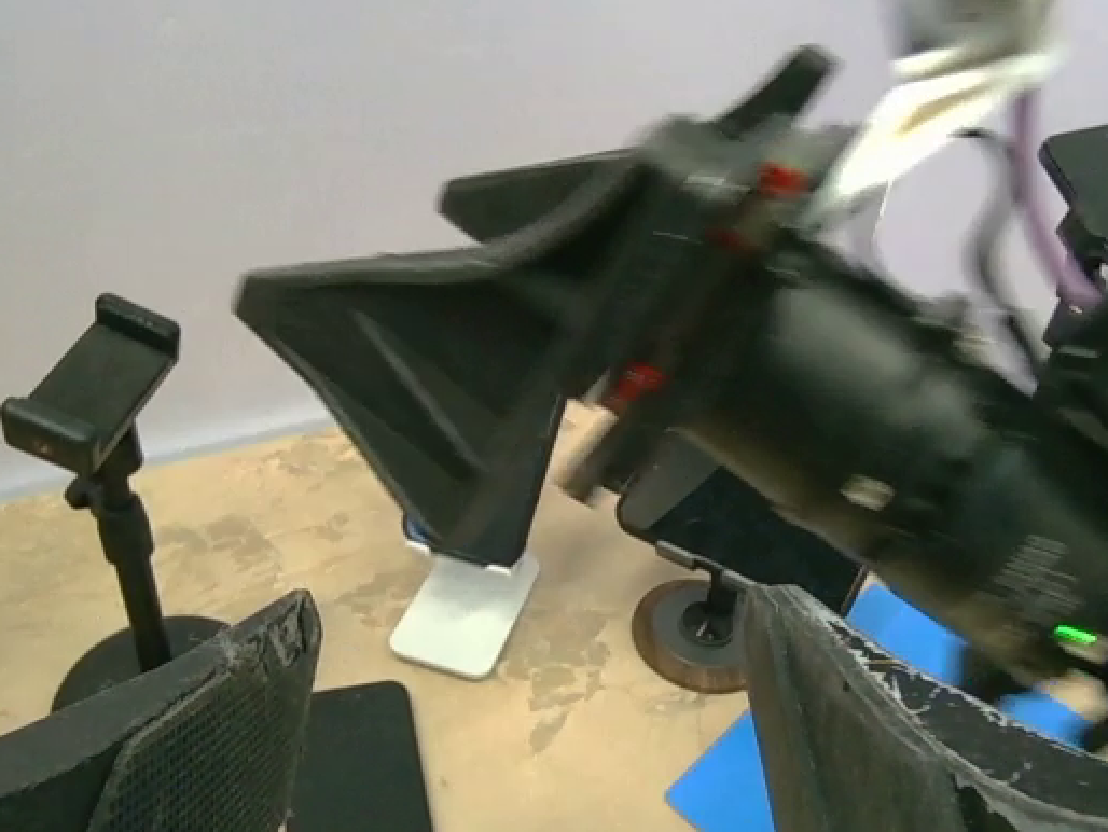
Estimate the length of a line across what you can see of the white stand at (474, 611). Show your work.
True size ≈ 6.6 cm
Opposite edges: (414, 599), (515, 620)
Size in pixels = sqrt((515 - 414)^2 + (620 - 599)^2) = 103 px
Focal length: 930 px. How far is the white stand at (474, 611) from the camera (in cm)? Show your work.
Depth = focal length * true size / size in pixels = 930 * 6.6 / 103 = 59.6 cm
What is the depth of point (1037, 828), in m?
0.065
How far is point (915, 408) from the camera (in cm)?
19.1
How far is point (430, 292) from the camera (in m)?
0.185
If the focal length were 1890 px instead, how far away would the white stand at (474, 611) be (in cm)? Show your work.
Depth = focal length * true size / size in pixels = 1890 * 6.6 / 103 = 121.1 cm
